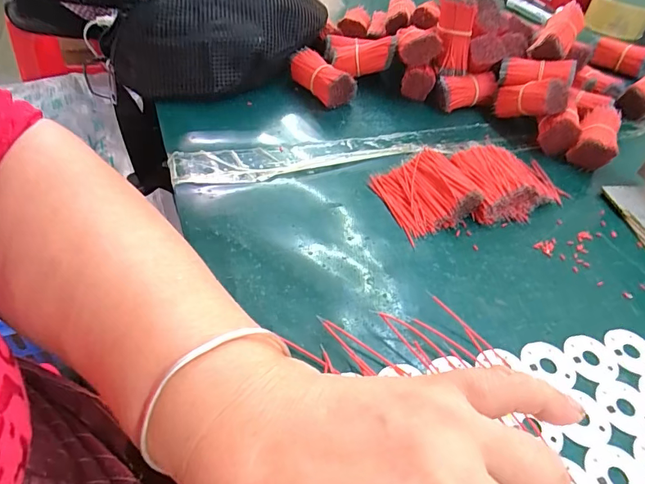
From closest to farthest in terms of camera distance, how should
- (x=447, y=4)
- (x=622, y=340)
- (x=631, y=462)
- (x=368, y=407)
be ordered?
(x=368, y=407), (x=631, y=462), (x=622, y=340), (x=447, y=4)

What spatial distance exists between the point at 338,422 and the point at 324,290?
0.133 meters

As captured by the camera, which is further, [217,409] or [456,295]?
[456,295]

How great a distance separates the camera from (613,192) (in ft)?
1.255

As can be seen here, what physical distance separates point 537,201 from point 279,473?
311 mm

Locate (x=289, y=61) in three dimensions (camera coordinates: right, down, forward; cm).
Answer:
(-3.4, -18.7, 44.8)

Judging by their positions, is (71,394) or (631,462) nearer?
(631,462)

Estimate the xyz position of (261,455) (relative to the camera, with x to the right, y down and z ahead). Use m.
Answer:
(-0.020, 0.072, 0.146)

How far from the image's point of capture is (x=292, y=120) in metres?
0.420

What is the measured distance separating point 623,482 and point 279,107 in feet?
1.283

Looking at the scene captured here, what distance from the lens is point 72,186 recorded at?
21.6 centimetres

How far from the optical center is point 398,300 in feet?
0.916

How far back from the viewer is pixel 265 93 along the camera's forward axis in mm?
443

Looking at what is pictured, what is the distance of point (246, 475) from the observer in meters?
0.143

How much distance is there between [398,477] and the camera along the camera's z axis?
12.8 cm

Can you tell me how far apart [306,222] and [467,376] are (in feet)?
0.601

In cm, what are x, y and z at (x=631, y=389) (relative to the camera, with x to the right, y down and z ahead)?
(18.1, 8.6, 25.3)

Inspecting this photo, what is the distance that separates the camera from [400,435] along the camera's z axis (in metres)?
0.138

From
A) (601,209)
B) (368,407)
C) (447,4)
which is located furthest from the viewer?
(447,4)

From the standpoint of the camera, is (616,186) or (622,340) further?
(616,186)

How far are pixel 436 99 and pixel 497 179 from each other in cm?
15.0

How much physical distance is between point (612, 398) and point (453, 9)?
0.370 metres

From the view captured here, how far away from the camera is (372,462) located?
13.4 cm
